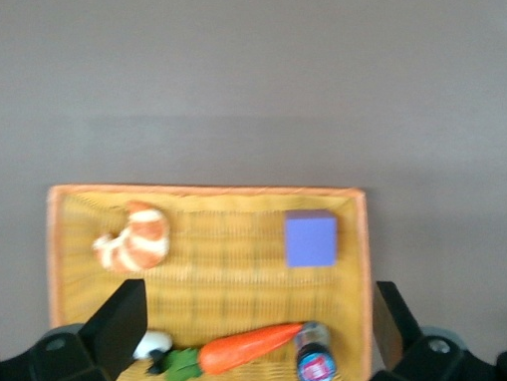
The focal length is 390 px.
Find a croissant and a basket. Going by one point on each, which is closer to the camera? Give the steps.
Croissant: at (139, 247), depth ≈ 49.3 cm
Basket: at (224, 282), depth ≈ 54.3 cm
Depths: 49.3 < 54.3
Closer: croissant
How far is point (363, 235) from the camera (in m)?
0.481
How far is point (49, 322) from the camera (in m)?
0.545
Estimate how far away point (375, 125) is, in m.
0.548
